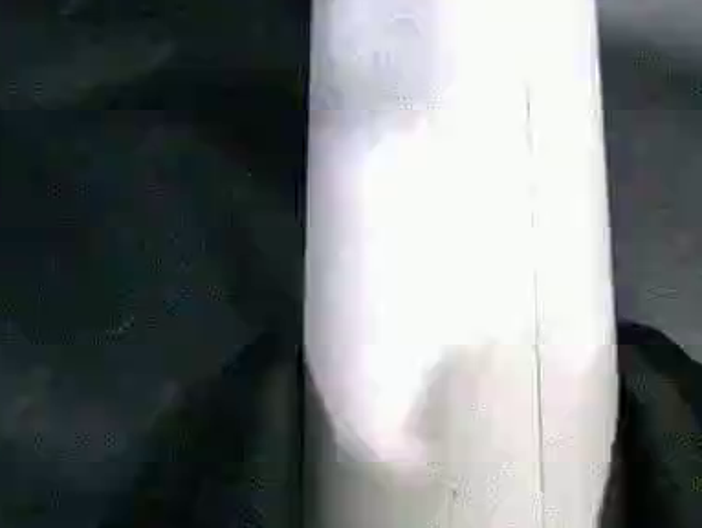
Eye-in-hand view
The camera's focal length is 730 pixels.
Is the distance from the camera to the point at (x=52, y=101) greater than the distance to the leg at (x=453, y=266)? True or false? true
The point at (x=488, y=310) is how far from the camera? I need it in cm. 8.0 cm, roughly.
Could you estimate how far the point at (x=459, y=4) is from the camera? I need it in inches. The depth is 3.6 in.
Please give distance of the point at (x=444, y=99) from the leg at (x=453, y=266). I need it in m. Looks like 0.021 m.
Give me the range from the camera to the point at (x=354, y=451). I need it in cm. I'd say 8.0 cm.
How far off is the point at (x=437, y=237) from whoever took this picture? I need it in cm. It's about 8.3 cm away.
